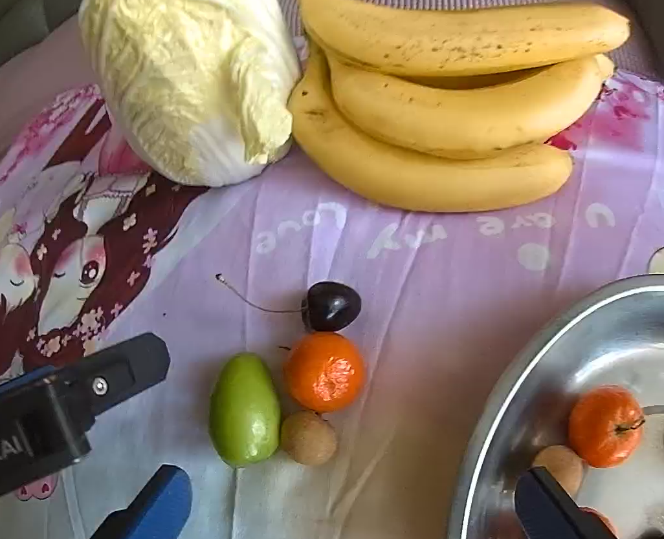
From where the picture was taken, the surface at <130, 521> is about 6.9 cm away.
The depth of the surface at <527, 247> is 20.2 cm.
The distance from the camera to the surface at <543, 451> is 14.3 cm.
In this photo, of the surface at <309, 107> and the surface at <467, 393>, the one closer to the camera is the surface at <467, 393>.
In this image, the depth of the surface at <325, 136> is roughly 21.7 cm.
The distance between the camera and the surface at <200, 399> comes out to 20.2 cm.
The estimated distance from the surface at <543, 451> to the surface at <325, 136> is 19.5 cm.
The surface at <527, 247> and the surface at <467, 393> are 8.9 cm apart.
